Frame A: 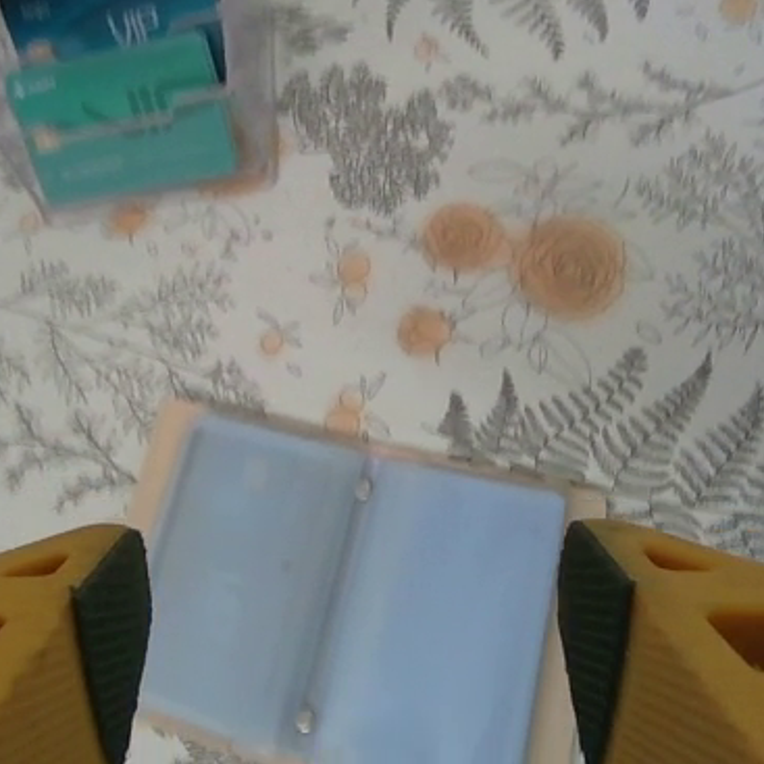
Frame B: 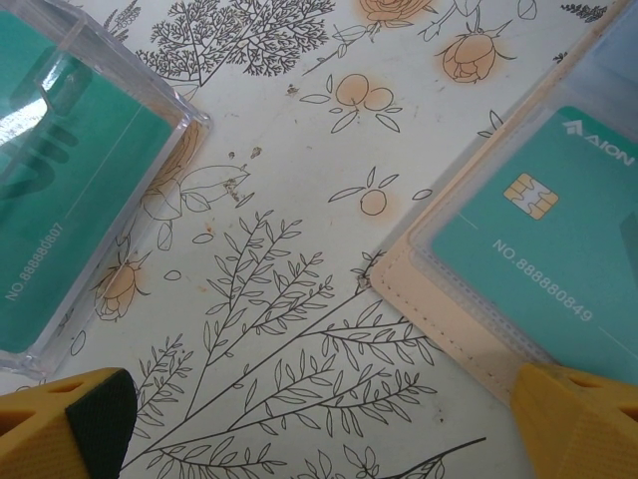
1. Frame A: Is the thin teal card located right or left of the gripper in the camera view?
left
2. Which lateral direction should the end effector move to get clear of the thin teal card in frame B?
left
